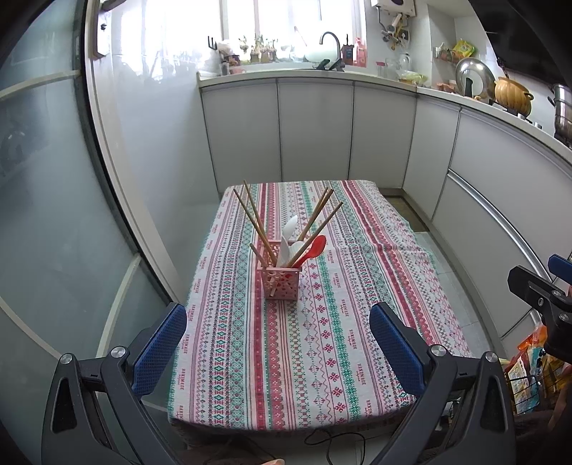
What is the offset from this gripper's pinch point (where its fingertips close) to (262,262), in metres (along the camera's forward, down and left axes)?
(0.257, 0.001, 0.030)

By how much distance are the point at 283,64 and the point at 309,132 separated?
2.425 feet

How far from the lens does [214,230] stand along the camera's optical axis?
2.073ft

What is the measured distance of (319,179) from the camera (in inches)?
50.14

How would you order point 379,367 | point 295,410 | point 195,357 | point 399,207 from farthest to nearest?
point 399,207, point 195,357, point 379,367, point 295,410

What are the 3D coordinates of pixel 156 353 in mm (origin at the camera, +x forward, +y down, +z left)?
(75, 48, 53)

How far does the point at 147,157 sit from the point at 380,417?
0.86 m

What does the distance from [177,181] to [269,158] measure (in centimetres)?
58.5

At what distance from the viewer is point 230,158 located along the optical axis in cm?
118.0

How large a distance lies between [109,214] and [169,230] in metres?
0.44

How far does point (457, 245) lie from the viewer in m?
0.79

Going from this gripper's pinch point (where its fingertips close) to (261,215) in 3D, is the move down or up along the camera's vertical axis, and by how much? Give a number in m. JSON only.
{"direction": "up", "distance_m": 0.117}

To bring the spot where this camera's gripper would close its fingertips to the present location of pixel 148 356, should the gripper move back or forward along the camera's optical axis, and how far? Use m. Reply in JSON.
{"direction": "back", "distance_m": 0.063}

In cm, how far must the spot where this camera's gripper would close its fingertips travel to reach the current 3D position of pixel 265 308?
31.5

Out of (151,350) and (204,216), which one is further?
(204,216)

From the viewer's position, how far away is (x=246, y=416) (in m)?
0.27

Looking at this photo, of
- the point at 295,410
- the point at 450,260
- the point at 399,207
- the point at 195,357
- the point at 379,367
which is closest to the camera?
the point at 295,410

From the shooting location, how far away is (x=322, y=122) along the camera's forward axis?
104.7 centimetres

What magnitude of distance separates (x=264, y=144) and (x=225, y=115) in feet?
0.90

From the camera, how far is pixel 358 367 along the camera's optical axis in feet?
1.06

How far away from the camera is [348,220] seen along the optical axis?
25.38 inches

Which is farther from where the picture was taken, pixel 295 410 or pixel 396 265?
pixel 396 265

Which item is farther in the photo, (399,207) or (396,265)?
(399,207)

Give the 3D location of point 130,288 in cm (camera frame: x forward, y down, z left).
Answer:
(34.1, 8.9, 28.2)

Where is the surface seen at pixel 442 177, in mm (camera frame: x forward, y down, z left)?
(853, -327, -827)

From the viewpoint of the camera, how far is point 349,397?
0.28 m

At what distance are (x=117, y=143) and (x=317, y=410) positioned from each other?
1.816 ft
